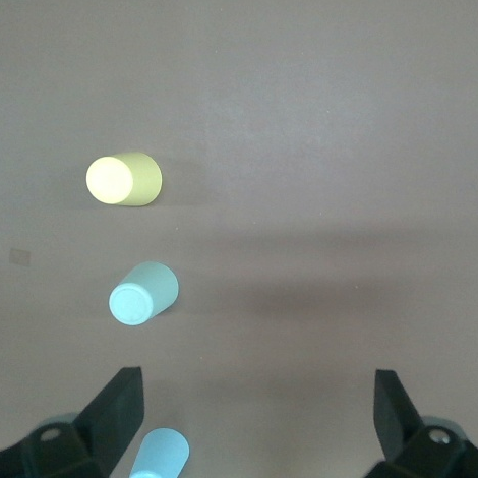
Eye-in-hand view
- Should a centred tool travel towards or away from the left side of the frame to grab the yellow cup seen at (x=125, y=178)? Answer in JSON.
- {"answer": "towards"}
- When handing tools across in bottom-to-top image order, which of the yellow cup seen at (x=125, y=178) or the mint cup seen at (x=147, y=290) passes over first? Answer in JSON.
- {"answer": "the mint cup"}
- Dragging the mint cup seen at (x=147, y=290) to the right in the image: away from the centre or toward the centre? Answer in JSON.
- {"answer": "toward the centre"}
